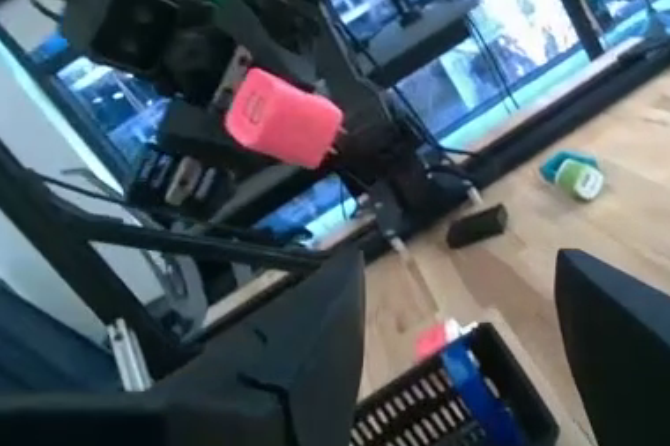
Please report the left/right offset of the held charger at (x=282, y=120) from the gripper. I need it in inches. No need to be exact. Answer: left: 3in
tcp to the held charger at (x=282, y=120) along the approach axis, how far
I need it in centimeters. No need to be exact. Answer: approx. 15cm
